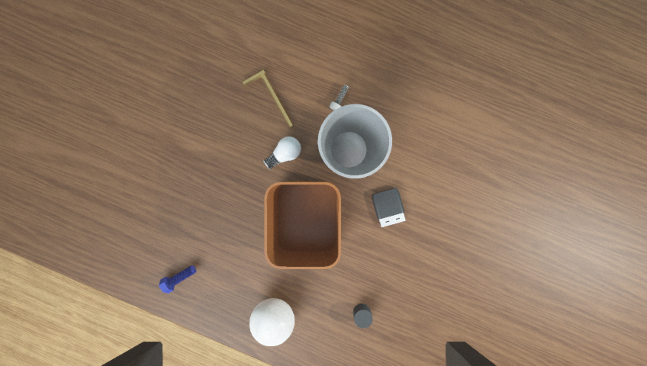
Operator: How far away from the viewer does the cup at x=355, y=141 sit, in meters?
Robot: 0.452 m
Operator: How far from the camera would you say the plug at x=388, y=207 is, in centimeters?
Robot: 44.7 cm
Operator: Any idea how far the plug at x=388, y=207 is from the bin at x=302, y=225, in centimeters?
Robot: 11.7 cm
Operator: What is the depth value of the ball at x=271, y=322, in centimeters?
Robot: 40.7 cm
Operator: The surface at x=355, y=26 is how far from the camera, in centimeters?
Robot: 45.3 cm
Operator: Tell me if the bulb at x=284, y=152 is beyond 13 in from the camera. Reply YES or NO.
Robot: YES
